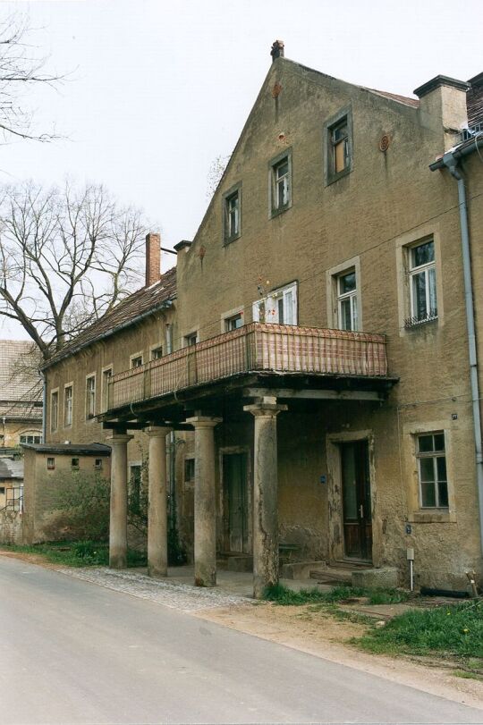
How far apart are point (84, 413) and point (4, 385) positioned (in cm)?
2745

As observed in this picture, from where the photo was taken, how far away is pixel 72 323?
127 feet

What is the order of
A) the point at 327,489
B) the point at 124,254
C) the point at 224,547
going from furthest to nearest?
the point at 124,254
the point at 224,547
the point at 327,489

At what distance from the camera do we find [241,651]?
8.38 metres

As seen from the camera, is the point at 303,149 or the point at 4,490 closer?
the point at 303,149

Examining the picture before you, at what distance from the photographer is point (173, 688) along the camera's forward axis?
21.5 feet

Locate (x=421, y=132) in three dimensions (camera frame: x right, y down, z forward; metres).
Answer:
(3.13, -3.99, 13.23)

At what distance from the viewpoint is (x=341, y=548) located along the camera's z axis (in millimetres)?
14914

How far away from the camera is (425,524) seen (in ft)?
41.2

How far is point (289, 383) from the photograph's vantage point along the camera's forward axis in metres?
12.8

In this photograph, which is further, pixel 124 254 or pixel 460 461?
pixel 124 254

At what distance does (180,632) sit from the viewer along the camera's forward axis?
31.2 feet

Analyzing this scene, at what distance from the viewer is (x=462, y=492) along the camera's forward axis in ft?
39.0

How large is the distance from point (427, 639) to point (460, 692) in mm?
1945

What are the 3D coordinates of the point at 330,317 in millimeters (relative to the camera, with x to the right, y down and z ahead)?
(1784, -897, 15297)

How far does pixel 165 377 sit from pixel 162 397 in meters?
0.75

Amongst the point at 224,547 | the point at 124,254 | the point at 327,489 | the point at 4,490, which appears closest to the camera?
the point at 327,489

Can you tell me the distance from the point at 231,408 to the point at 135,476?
31.8 feet

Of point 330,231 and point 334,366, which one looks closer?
point 334,366

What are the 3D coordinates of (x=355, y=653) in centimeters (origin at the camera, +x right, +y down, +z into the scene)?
(124, 317, 832)

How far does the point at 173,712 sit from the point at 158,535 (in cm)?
1083

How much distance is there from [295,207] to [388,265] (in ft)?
11.5

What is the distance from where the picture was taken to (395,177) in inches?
543
